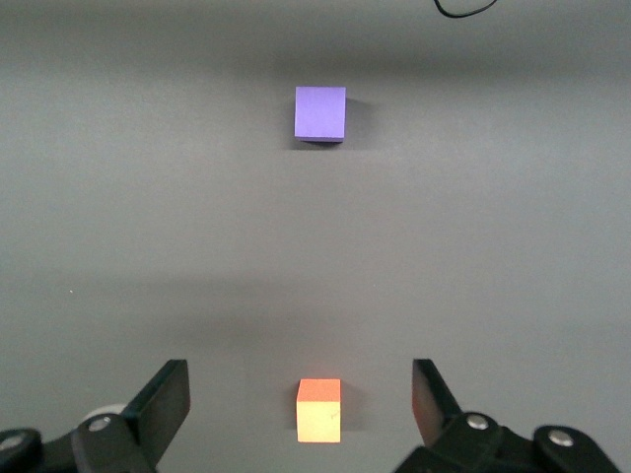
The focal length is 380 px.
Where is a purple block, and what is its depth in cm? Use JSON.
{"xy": [320, 105], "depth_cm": 46.3}
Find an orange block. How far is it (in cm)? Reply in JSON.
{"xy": [318, 401], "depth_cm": 53.1}
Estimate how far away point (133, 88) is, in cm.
53.2
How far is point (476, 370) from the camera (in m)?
0.56
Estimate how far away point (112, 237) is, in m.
0.57
